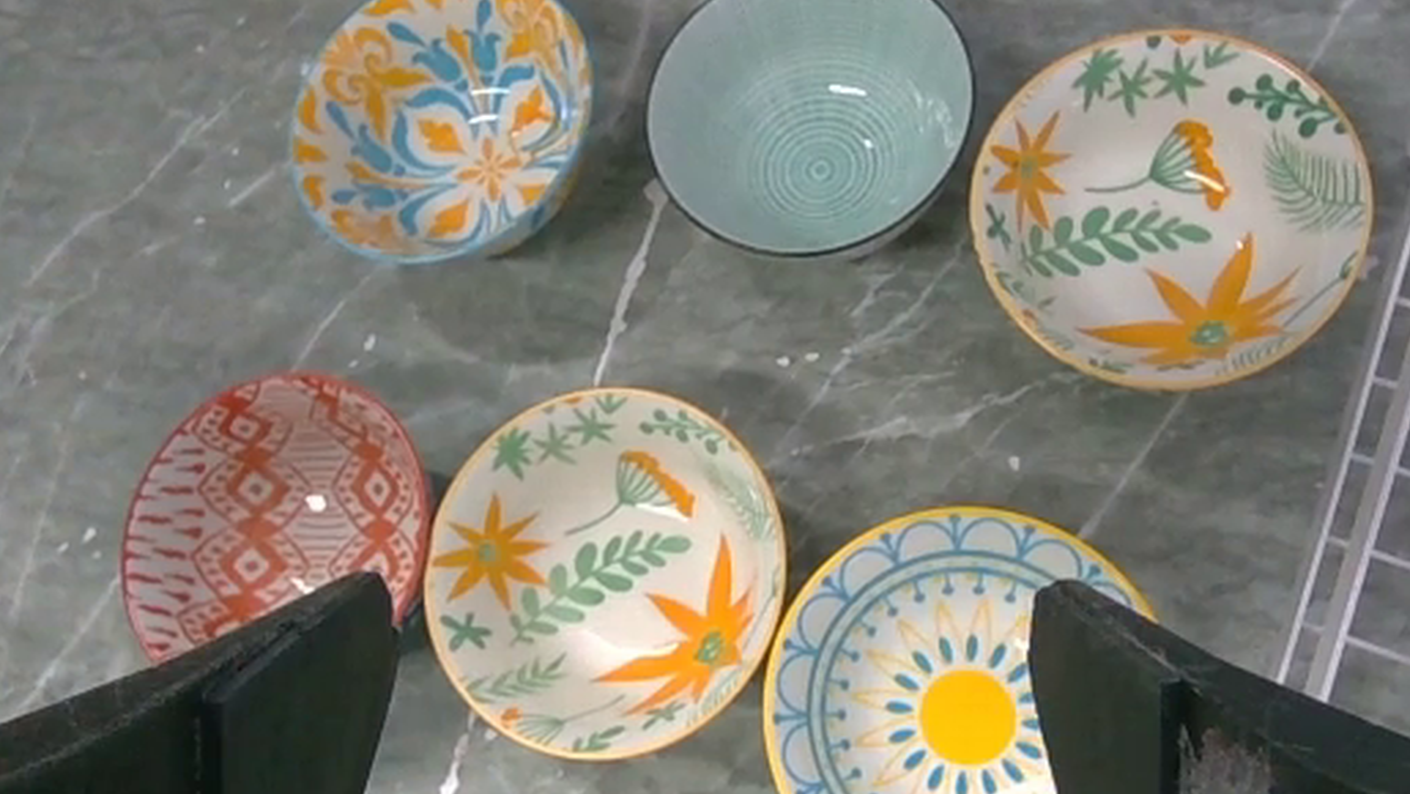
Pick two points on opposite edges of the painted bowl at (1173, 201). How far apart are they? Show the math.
Physical size ~ 12.2 cm
Edge pixels: (1037, 73), (1304, 341)
Size in the image = sqrt((1304 - 1037)**2 + (341 - 73)**2) = 378 px
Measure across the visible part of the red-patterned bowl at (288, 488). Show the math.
Physical size ~ 10.6 cm
Edge pixels: (123, 533), (425, 482)
Size in the image = sqrt((425 - 123)**2 + (533 - 482)**2) = 306 px
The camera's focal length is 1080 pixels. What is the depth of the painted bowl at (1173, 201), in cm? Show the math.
Depth = focal length * physical size / size in the image = 1080 * 12.2 / 378 = 34.9 cm
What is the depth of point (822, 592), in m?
0.336
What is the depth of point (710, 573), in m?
0.384
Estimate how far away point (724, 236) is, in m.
0.360
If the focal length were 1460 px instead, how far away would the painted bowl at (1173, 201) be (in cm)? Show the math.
Depth = focal length * physical size / size in the image = 1460 * 12.2 / 378 = 47.1 cm
